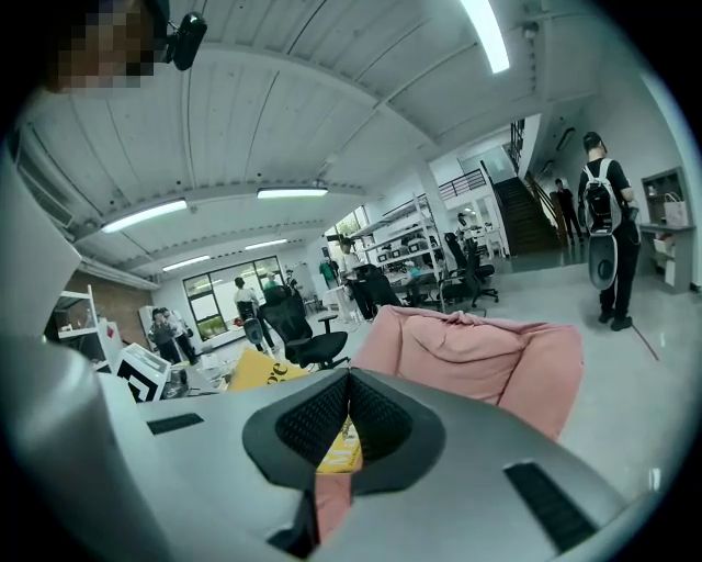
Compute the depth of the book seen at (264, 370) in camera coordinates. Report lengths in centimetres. 18.5 centimetres
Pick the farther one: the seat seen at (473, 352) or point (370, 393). the seat seen at (473, 352)
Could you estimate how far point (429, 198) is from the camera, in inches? 104.1 inches
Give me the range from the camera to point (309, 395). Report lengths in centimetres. 6.7 centimetres
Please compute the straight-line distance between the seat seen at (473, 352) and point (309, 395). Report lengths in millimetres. 395 millimetres
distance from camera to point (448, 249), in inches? 104.6 inches
